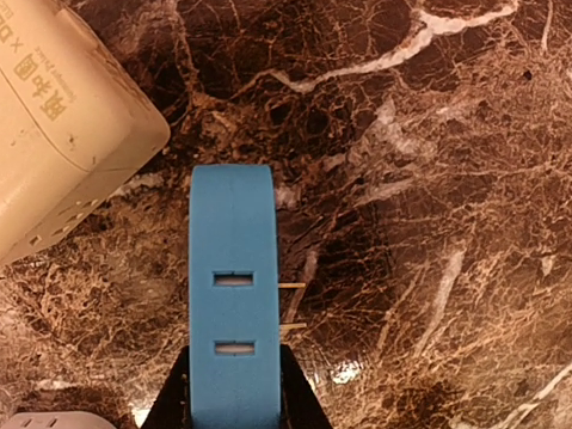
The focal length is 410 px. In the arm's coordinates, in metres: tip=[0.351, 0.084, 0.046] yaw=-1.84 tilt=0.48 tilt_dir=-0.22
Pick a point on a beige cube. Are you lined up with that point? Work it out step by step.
Beige cube: pixel (18, 118)
Spot straight below the gripper: (235, 362)
Offset right in the picture ≈ -0.043 m
Offset up in the picture ≈ 0.059 m
Picture right, in the arm's axes = (cos(yaw), sin(yaw)) = (cos(-1.84), sin(-1.84)) = (-0.266, -0.964)
Picture up, in the arm's axes = (-sin(yaw), cos(yaw)) = (0.964, -0.266)
Move = offset right × picture right + offset up × picture up = -0.043 × (-0.266, -0.964) + 0.059 × (0.964, -0.266) = (0.068, 0.026) m
Goal = tip + move = (0.351, 0.084) + (0.068, 0.026) = (0.419, 0.110) m
Distance to move = √(0.068² + 0.026²) = 0.073 m
Lined up (within 0.02 m)? 0.073 ≥ 0.02, so no
